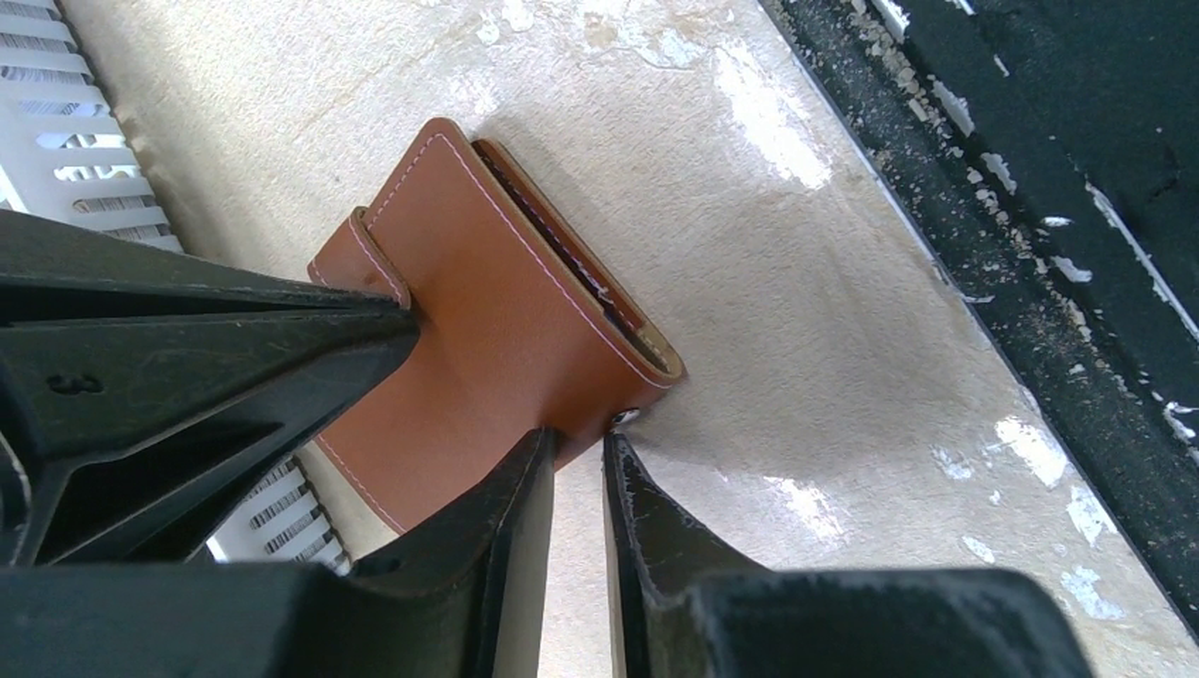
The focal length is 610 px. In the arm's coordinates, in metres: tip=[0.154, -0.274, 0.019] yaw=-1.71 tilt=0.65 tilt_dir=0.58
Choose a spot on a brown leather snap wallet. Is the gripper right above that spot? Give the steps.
Brown leather snap wallet: at (543, 352)
Spot straight below the gripper: (578, 441)
Error right in the picture ≈ -0.007 m
Error up in the picture ≈ 0.023 m
Picture right, in the arm's axes = (cos(yaw), sin(yaw)) = (cos(-1.71), sin(-1.71)) = (-0.139, -0.990)
Picture up, in the arm's axes = (-sin(yaw), cos(yaw)) = (0.990, -0.139)
Move = error right × picture right + error up × picture up = -0.007 × (-0.139, -0.990) + 0.023 × (0.990, -0.139) = (0.024, 0.004) m
Target = tip + move = (0.154, -0.274) + (0.024, 0.004) = (0.178, -0.270) m
Distance to move = √(0.024² + 0.004²) = 0.024 m
Lined up (within 0.02 m)? 0.024 ≥ 0.02, so no
